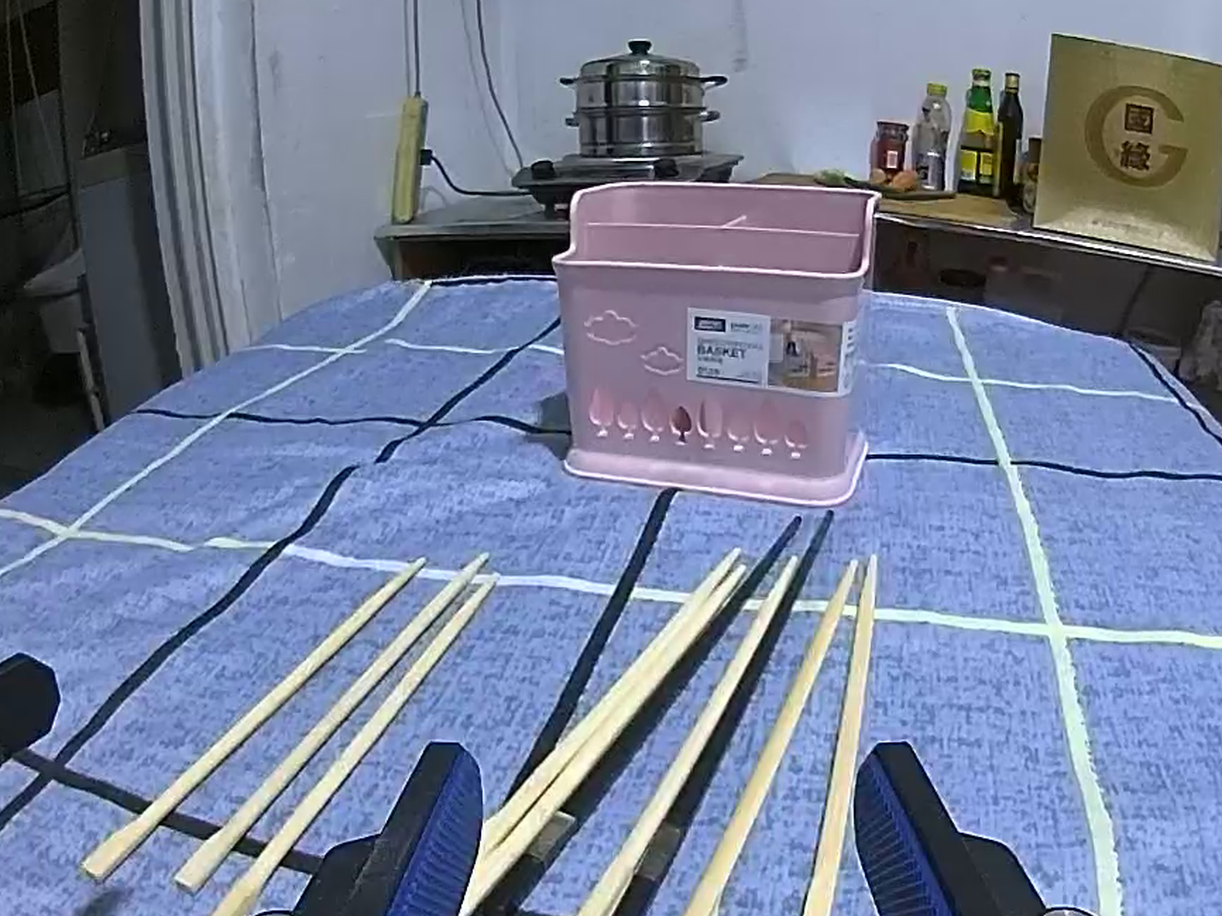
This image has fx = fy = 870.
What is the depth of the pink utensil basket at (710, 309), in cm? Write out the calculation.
True size ≈ 13.9 cm
Opposite edges: (564, 335), (855, 348)
Apparent size = sqrt((855 - 564)^2 + (348 - 335)^2) = 291 px
Depth = focal length * true size / apparent size = 870 * 13.9 / 291 = 41.6 cm
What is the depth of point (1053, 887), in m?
0.203
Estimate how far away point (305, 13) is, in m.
1.147
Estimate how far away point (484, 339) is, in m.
0.647
